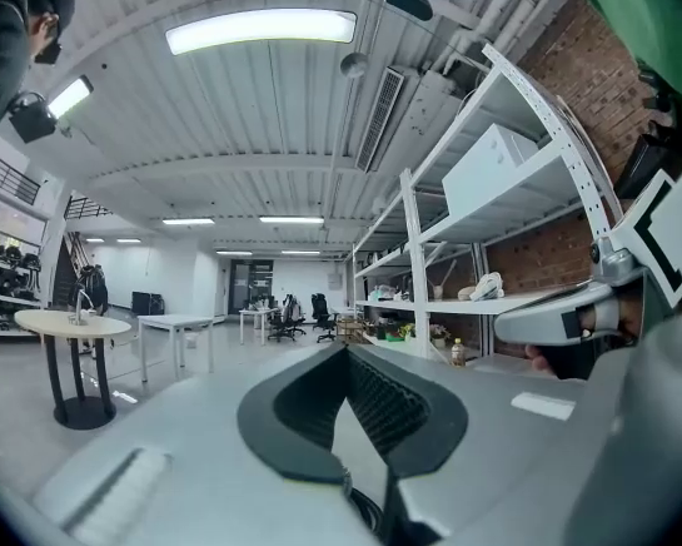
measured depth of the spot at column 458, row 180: 0.79 m
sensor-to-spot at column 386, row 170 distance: 2.08 m
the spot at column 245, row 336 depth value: 4.73 m
